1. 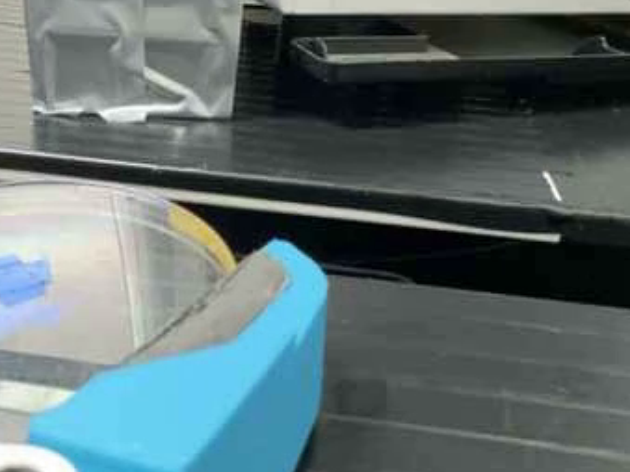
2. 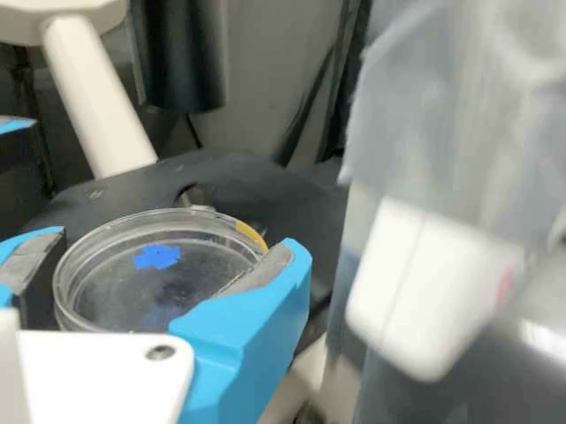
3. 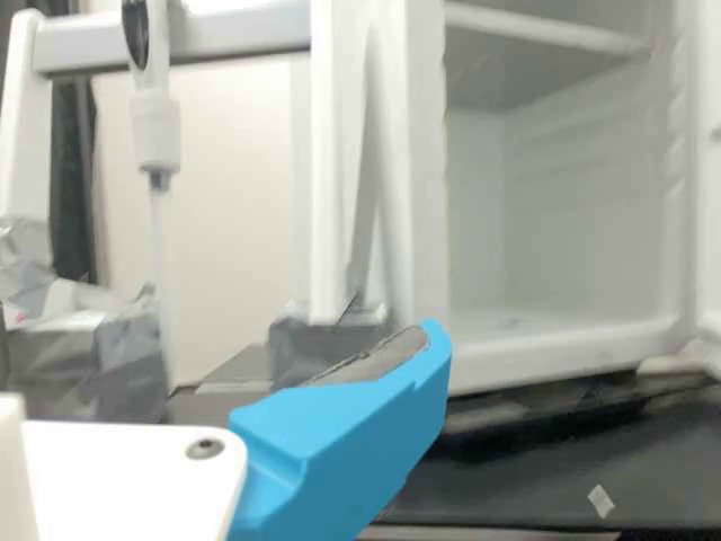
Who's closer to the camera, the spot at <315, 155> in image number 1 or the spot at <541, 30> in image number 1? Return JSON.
{"estimate": "spot at <315, 155> in image number 1"}

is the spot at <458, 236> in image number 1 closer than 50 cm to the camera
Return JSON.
{"estimate": true}

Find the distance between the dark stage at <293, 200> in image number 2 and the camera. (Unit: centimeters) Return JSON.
{"estimate_cm": 27}

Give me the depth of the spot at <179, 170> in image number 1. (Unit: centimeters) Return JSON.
{"estimate_cm": 31}

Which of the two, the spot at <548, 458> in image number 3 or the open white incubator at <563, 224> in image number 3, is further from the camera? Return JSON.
{"estimate": "open white incubator at <563, 224> in image number 3"}

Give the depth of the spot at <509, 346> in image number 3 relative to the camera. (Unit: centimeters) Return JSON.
{"estimate_cm": 43}

